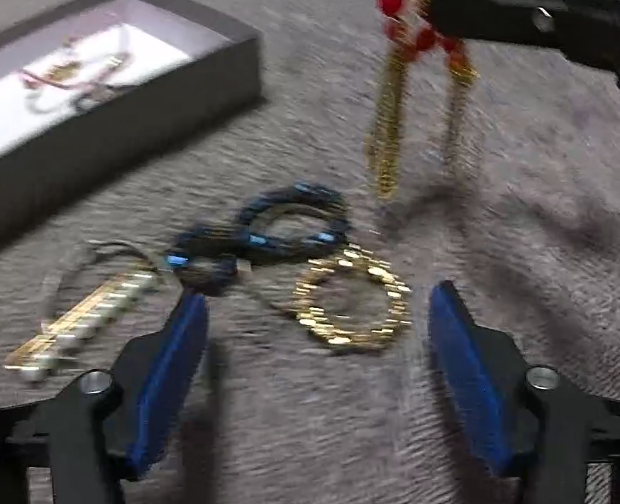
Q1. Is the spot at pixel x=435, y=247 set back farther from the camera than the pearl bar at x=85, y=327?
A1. Yes.

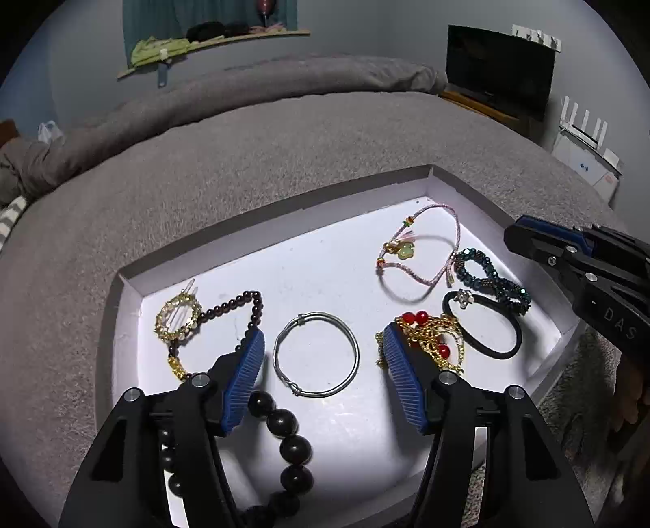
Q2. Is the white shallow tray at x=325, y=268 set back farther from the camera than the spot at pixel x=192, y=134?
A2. No.

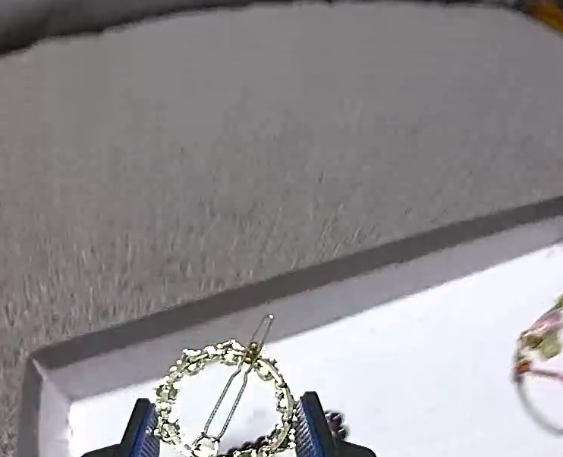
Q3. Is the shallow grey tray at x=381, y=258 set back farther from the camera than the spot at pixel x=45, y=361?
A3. Yes.

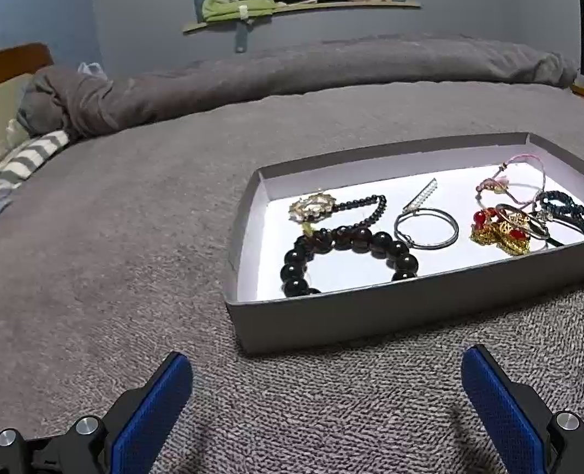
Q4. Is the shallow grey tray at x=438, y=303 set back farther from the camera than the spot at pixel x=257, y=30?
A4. No.

